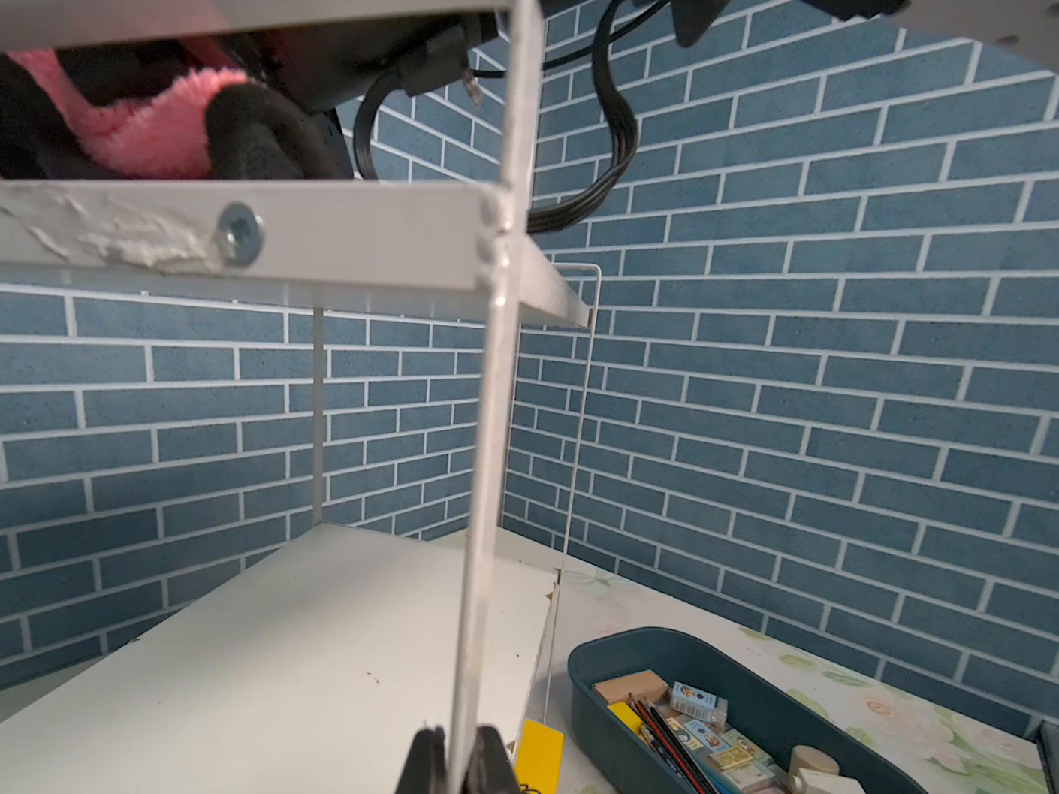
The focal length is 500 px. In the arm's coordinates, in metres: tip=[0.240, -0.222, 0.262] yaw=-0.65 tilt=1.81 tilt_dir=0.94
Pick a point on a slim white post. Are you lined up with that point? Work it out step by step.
Slim white post: pixel (479, 524)
Spot straight below the gripper: below the image
Error right in the image ≈ 0.000 m
Error up in the image ≈ -0.013 m, after correcting for the viewing angle (in raw pixels, the point is above the landing spot)
Image right, in the arm's axes = (cos(yaw), sin(yaw)) = (cos(-0.65), sin(-0.65)) = (0.796, -0.605)
Image up, in the arm's axes = (-sin(yaw), cos(yaw)) = (0.605, 0.796)
Move = error right × image right + error up × image up = 0.000 × (0.796, -0.605) + (-0.013) × (0.605, 0.796) = (-0.008, -0.010) m
New position = tip + move = (0.240, -0.222) + (-0.008, -0.010) = (0.232, -0.232) m
Length of the move = √((-0.008)² + (-0.010)²) = 0.013 m
Lined up (within 0.02 m)? 0.013 < 0.02, so yes
